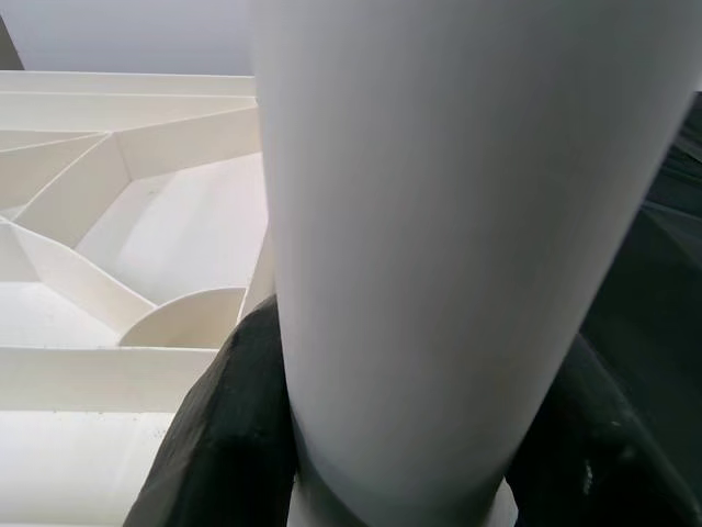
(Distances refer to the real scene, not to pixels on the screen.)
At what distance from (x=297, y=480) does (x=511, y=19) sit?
2.55 inches

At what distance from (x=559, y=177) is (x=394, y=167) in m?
0.017

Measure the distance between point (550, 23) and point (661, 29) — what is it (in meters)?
0.010

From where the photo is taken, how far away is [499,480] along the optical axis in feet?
0.211

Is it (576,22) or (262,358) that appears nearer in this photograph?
(576,22)

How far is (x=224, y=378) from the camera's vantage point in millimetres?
60

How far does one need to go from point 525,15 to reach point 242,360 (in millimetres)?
52

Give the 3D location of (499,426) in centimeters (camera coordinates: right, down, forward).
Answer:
(1.8, 2.1, 5.5)

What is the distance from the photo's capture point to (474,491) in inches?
2.37

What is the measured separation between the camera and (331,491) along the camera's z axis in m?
0.062

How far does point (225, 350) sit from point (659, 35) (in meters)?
0.063

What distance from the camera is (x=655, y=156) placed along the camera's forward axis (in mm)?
48

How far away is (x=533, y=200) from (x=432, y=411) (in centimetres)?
2.6

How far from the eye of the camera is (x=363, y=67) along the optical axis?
4.1cm

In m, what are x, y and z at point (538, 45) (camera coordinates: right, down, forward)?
(0.016, -0.018, 0.038)

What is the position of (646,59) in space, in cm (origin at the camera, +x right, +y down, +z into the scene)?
(2.7, -1.8, 4.0)

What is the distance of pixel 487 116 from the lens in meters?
0.040

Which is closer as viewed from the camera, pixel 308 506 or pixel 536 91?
pixel 536 91

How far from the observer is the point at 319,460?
0.060 metres

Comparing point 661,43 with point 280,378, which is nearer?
point 661,43

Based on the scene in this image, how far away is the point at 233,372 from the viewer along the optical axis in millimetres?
60
